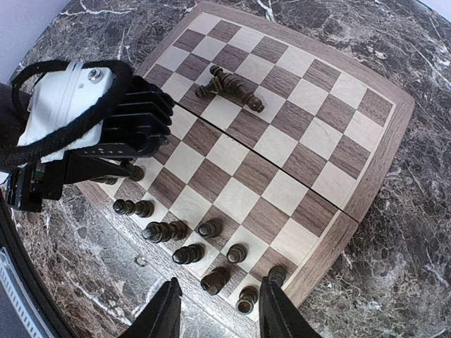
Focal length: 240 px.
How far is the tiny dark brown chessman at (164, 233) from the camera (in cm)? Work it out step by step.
True span: about 1.4 cm
Opposite edges: (164, 222), (165, 241)
Span in the image = sqrt((165 - 164)^2 + (241 - 222)^2) = 19 px
Depth = focal length * true span / span in the image = 240 * 1.4 / 19 = 17.7 cm
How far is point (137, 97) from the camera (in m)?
0.09
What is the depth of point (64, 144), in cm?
7.3
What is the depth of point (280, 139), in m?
0.21
